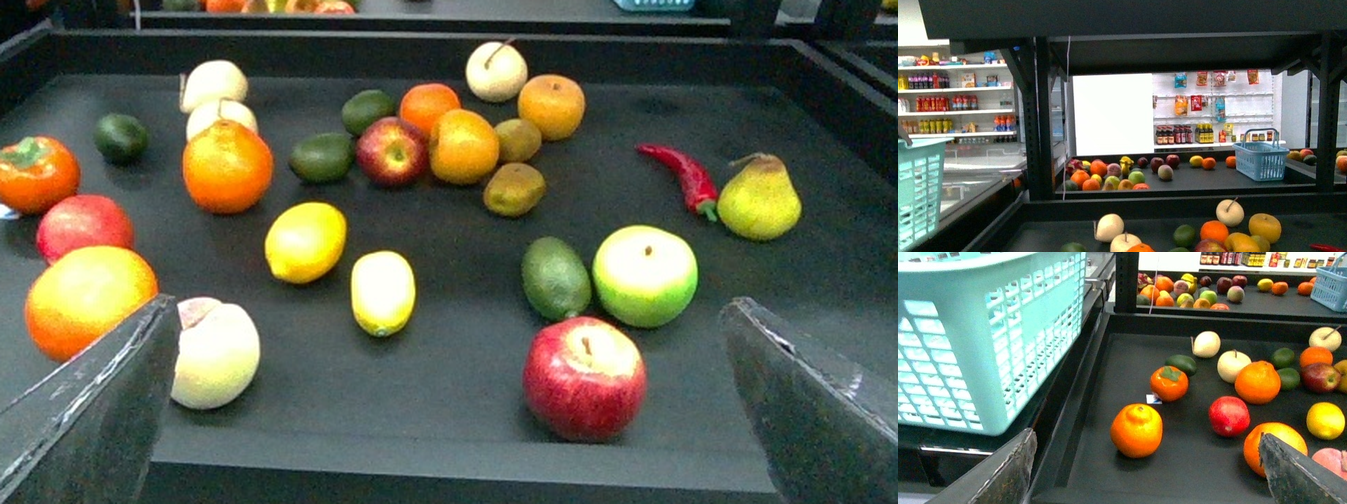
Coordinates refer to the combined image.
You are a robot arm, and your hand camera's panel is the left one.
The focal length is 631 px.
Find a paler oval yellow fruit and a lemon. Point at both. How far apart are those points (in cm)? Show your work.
Paler oval yellow fruit: at (380, 291), depth: about 53.1 cm
Lemon: at (306, 242), depth: about 57.9 cm
Gap across the image: about 7.8 cm
Depth gap = 57.9 - 53.1 = 4.8 cm
Straight-line distance = sqrt(gap across the image^2 + depth gap^2) = sqrt(7.8^2 + 4.8^2) = 9.2 cm
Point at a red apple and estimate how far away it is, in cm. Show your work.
Location: (582, 378)
Opposite edges: (523, 380), (645, 380)
Apparent size = 645 - 523 = 122 px
True size: about 8.3 cm
Depth = focal length * true size / apparent size = 631 * 8.3 / 122 = 42.9 cm
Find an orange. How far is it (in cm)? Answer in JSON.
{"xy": [228, 167], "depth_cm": 67.0}
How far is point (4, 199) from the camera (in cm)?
67.2
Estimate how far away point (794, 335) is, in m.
0.087
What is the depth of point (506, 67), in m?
0.944
